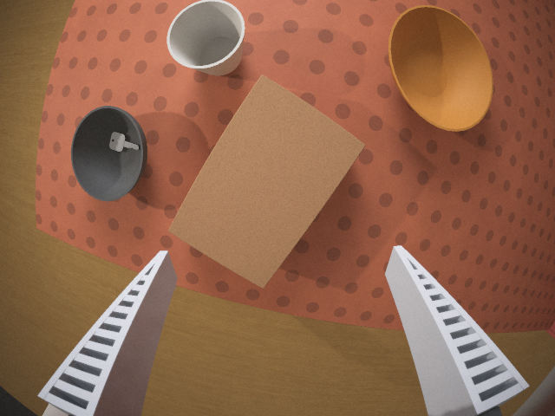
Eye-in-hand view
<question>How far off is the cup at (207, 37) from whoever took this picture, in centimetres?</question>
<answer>27.8</answer>
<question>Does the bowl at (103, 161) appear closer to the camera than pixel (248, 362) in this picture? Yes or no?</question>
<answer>Yes.</answer>
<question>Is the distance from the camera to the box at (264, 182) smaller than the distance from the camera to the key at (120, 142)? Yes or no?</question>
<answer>Yes.</answer>
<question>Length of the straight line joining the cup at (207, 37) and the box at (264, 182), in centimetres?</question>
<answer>20.6</answer>
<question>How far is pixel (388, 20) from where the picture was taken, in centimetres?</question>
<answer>28.0</answer>
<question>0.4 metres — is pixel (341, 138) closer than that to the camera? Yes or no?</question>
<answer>Yes.</answer>
